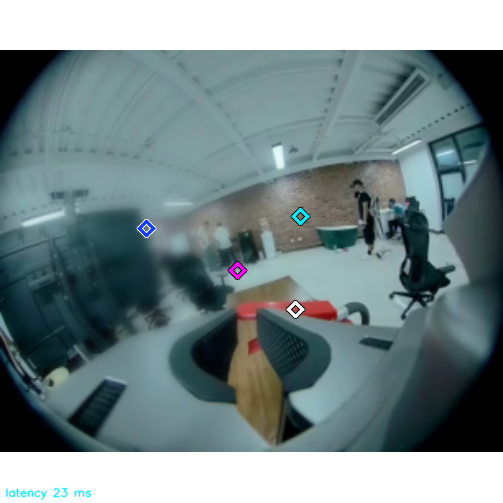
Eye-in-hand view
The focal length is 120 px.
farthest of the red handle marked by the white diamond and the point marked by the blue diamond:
The point marked by the blue diamond.
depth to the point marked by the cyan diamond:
3.50 m.
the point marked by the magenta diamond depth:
3.61 m.
